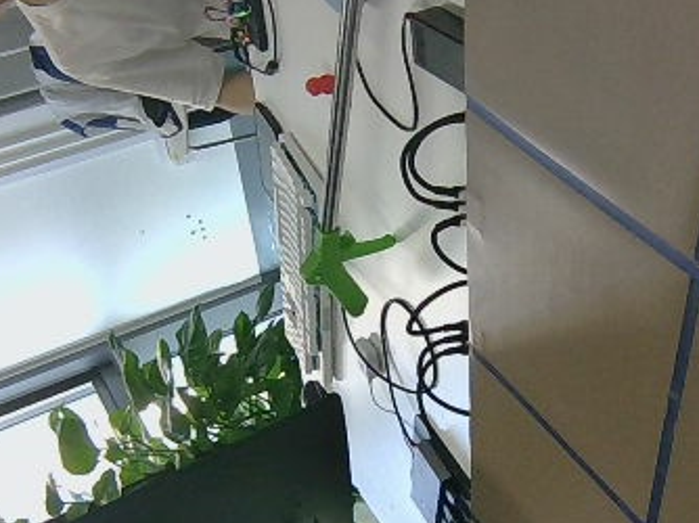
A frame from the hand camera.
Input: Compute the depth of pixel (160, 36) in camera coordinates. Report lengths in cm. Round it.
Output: Close to 159 centimeters.
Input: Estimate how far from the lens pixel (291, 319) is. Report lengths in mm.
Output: It's about 1556 millimeters away.
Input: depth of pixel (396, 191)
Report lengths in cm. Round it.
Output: Somewhere near 105 centimeters.
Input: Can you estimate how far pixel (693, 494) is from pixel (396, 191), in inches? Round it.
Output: Roughly 21 inches.
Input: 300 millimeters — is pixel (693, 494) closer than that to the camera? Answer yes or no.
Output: no
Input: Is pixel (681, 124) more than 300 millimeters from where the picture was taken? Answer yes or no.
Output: yes
